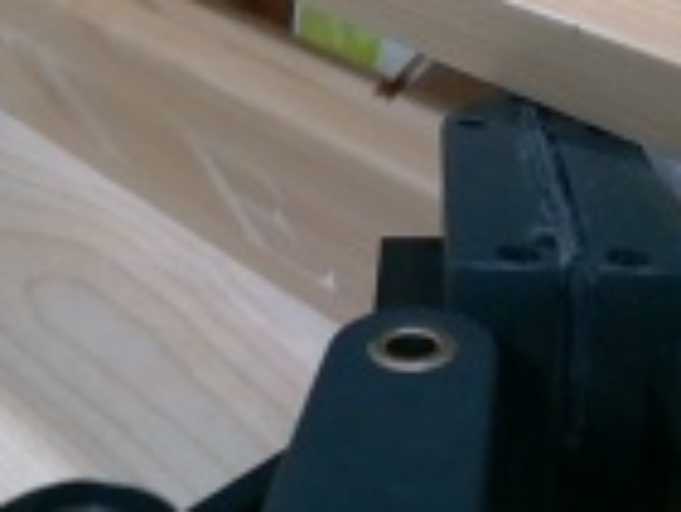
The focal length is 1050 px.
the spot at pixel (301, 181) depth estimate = 6 inches.
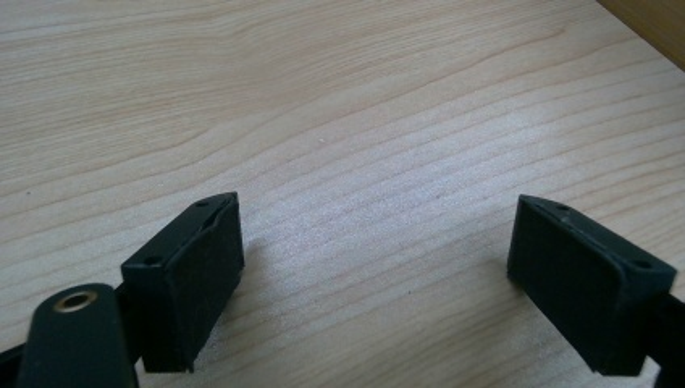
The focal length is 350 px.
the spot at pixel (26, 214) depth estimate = 4 inches.
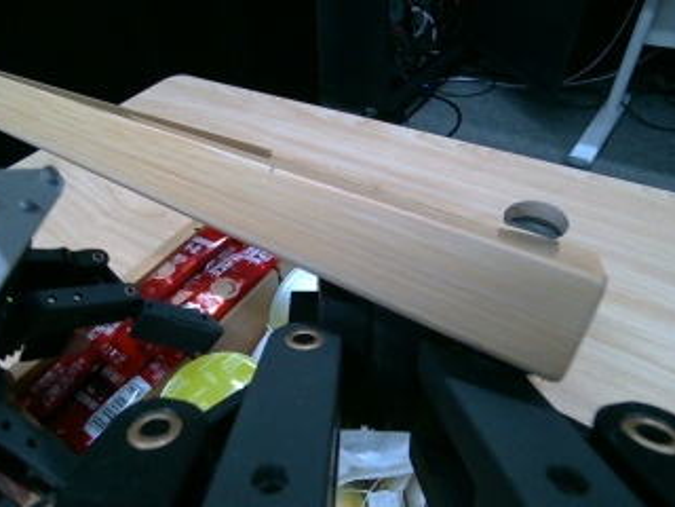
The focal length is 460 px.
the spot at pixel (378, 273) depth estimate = 3 inches.
